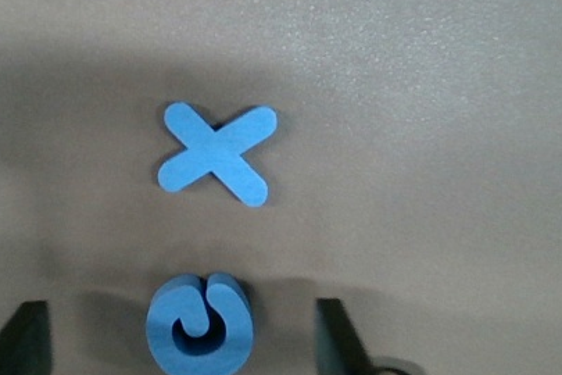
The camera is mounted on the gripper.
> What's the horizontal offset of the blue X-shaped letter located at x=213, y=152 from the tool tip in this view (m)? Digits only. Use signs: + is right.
+0.009
